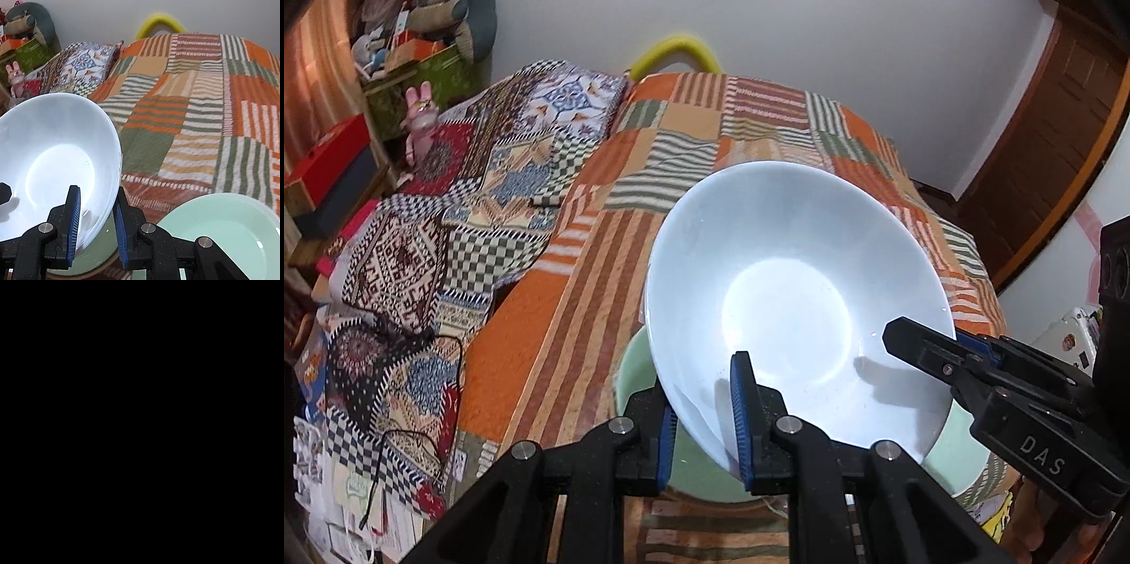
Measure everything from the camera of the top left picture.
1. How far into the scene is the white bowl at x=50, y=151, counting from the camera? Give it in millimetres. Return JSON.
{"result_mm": 162}
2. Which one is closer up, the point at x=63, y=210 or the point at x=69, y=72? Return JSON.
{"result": "point at x=63, y=210"}
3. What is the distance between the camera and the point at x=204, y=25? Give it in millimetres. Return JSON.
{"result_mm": 1180}
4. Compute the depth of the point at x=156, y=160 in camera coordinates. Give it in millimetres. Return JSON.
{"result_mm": 295}
